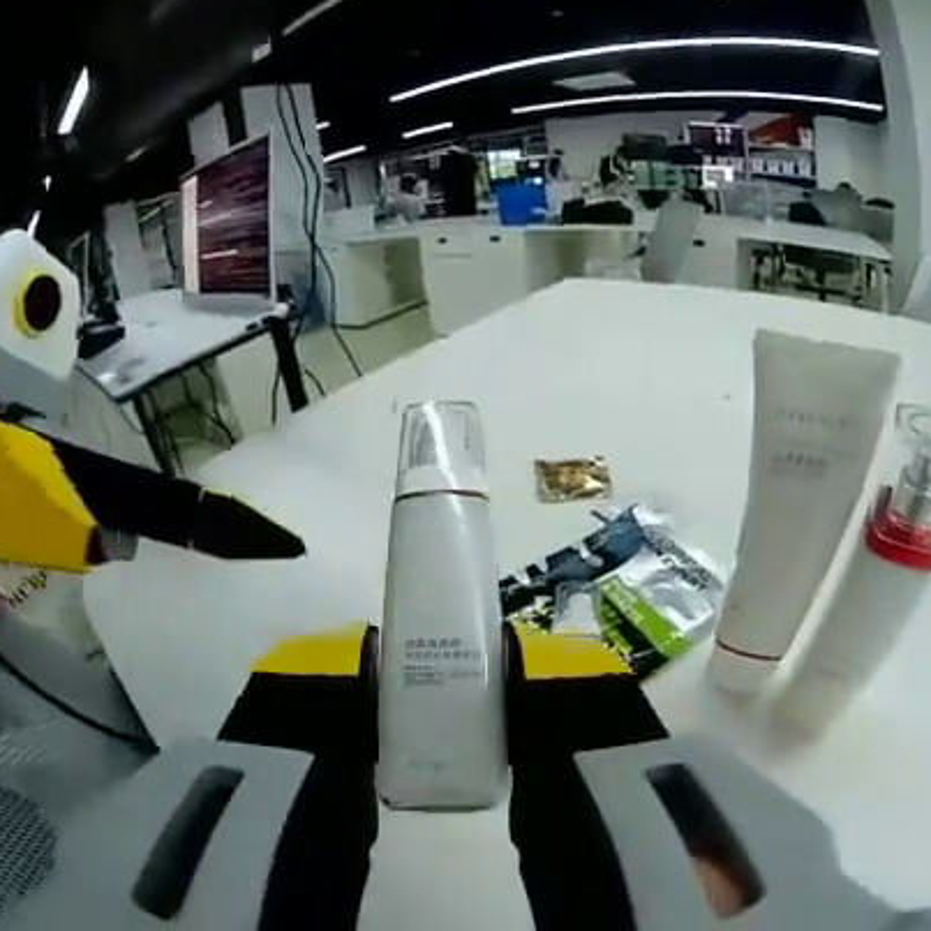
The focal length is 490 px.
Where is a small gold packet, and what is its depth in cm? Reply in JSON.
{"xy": [574, 477], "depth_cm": 41.7}
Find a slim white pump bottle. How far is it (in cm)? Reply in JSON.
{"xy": [442, 634], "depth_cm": 10.1}
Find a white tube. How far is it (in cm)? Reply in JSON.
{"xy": [791, 514], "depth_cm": 15.8}
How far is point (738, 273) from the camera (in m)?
2.083
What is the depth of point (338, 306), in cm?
374.6
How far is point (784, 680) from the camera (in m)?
0.197
